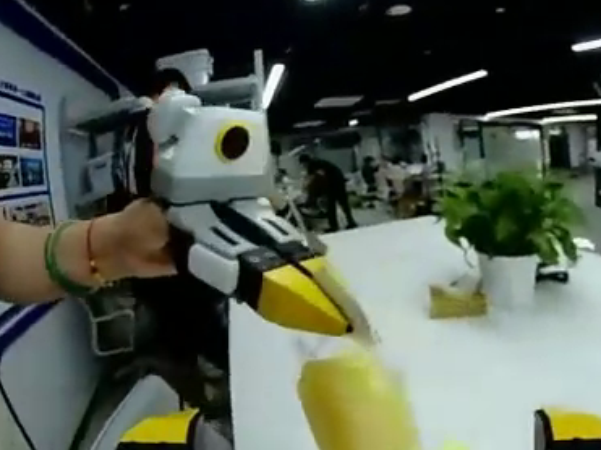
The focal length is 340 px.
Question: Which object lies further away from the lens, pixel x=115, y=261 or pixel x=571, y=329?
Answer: pixel x=571, y=329

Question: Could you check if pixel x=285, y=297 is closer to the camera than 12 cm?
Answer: no

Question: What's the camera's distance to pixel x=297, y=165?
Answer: 548.7 cm

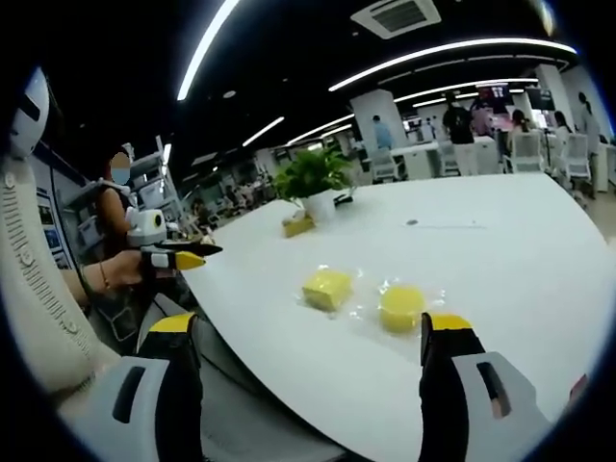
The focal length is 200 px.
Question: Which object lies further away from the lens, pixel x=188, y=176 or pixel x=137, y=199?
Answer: pixel x=188, y=176

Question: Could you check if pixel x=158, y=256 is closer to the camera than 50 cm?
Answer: yes

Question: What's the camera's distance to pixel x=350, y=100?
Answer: 465.2 cm

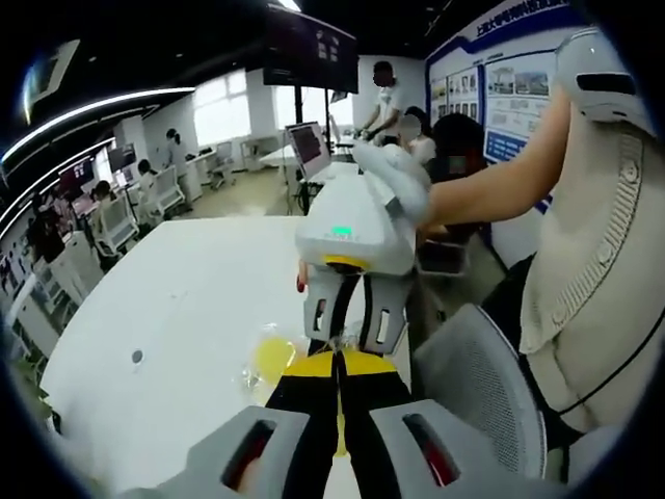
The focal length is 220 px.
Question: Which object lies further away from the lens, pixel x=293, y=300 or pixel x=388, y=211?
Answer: pixel x=293, y=300

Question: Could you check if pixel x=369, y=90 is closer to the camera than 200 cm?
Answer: no

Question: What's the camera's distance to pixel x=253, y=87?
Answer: 370.9 cm

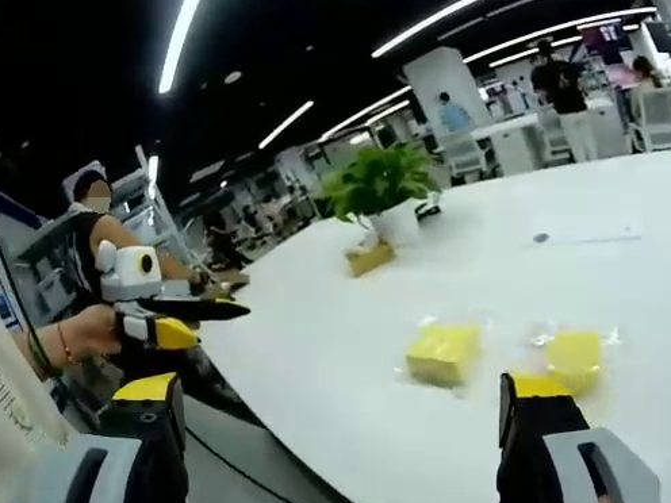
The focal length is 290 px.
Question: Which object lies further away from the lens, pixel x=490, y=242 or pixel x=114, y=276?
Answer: pixel x=490, y=242

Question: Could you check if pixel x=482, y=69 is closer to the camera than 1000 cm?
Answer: yes

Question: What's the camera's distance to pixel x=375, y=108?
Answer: 490.8 cm

